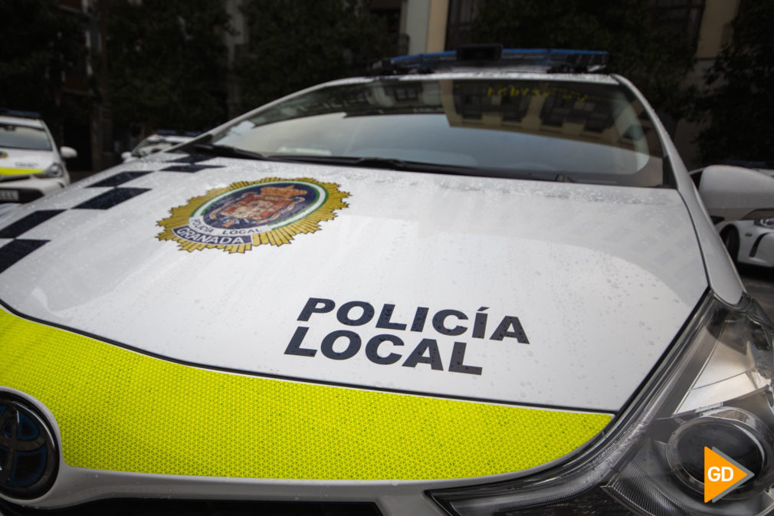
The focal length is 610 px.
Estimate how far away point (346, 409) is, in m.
0.930
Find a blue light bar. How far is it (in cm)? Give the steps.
Location: (509, 60)
Edge pixels: (389, 61), (606, 58)
Apparent size = √((606 − 389)² + (61 − 58)²) = 217 px
True size ≈ 93.1 cm
Distance from the camera = focal length × true size / apparent size = 610 × 93.1 / 217 = 261.7 cm
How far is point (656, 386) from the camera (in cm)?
95.5
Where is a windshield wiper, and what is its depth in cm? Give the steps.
Location: (421, 165)
Edge pixels: (265, 156), (572, 179)
Apparent size = √((572 − 265)² + (179 − 156)²) = 308 px
True size ≈ 80.6 cm
Distance from the camera = focal length × true size / apparent size = 610 × 80.6 / 308 = 159.6 cm
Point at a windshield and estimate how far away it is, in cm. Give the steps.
Location: (467, 129)
Edge pixels: (216, 135), (655, 135)
Apparent size = 655 − 216 = 439 px
True size ≈ 130.7 cm
Distance from the camera = focal length × true size / apparent size = 610 × 130.7 / 439 = 181.6 cm
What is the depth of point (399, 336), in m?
1.015
